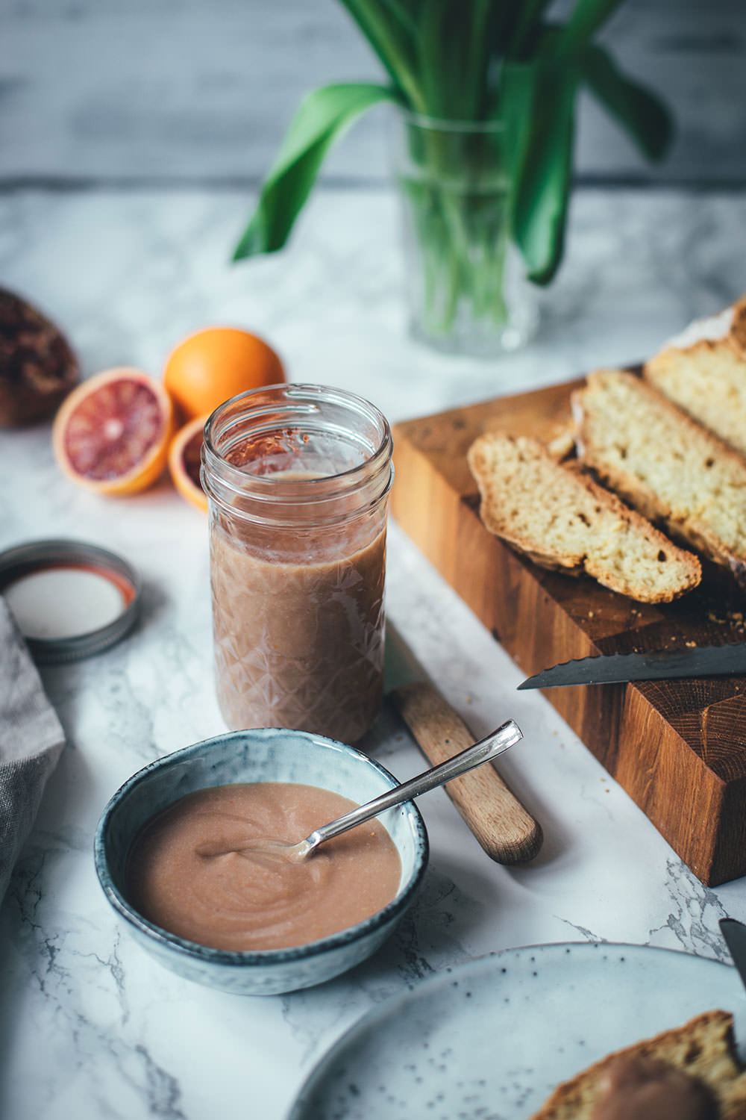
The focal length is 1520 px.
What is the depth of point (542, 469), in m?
0.718
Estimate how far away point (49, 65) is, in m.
1.094
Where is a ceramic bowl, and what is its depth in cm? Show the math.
Position in the image: (257, 768)
Edges: (96, 838), (425, 867)
Span in pixels = √((425 − 96)² + (867 − 838)²) = 330 px
Real span ≈ 11.9 cm
Distance from the camera = focal length × real span ÷ span in pixels = 1520 × 11.9 ÷ 330 = 54.8 cm
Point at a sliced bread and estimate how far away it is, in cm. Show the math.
Position in the image: (575, 521)
Edges: (468, 456), (687, 590)
Span in pixels = √((687 − 468)² + (590 − 456)²) = 257 px
Real span ≈ 11.5 cm
Distance from the camera = focal length × real span ÷ span in pixels = 1520 × 11.5 ÷ 257 = 68.0 cm
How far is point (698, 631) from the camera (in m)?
0.637
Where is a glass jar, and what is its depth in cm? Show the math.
Position in the image: (299, 559)
Edges: (295, 384), (306, 730)
Span in pixels = √((306 − 295)² + (730 − 384)²) = 346 px
Real span ≈ 13.7 cm
Distance from the camera = focal length × real span ÷ span in pixels = 1520 × 13.7 ÷ 346 = 60.2 cm
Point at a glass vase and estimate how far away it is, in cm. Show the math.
Position in the image: (459, 237)
Edges: (437, 121), (482, 356)
Span in pixels = √((482 − 437)² + (356 − 121)²) = 239 px
Real span ≈ 13.9 cm
Distance from the camera = focal length × real span ÷ span in pixels = 1520 × 13.9 ÷ 239 = 88.4 cm
